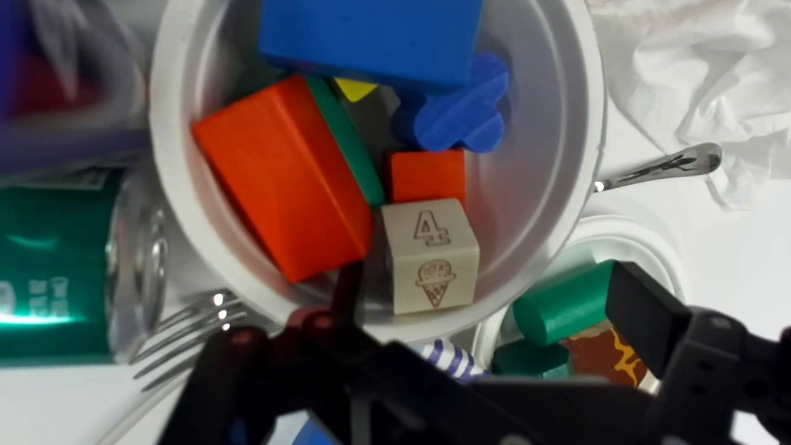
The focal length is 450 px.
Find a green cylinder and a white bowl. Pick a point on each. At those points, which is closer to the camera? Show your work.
Green cylinder: at (565, 302), depth: about 23.4 cm
White bowl: at (591, 123), depth: about 17.3 cm
Compare the depths: 17.3 < 23.4
Closer to the camera: white bowl
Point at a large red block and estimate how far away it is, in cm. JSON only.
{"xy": [287, 185], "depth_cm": 13.9}
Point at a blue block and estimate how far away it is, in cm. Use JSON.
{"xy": [370, 37], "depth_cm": 12.4}
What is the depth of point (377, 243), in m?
0.166
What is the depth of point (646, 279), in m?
0.138
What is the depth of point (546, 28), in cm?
16.7
